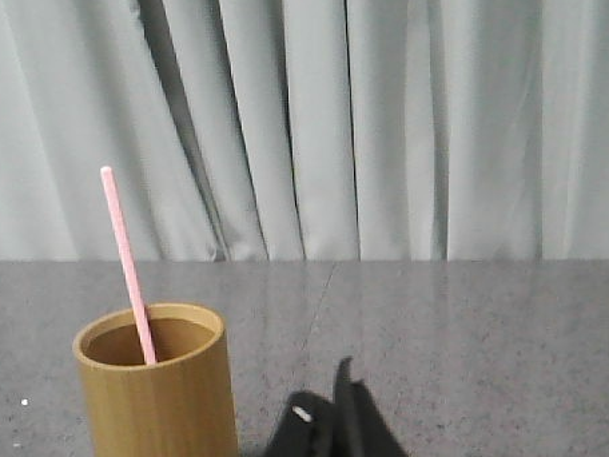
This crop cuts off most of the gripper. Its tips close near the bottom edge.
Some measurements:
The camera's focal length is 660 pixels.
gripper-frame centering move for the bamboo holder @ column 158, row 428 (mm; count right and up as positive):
[-86, -129]
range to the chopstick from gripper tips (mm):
301
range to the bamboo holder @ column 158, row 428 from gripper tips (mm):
245
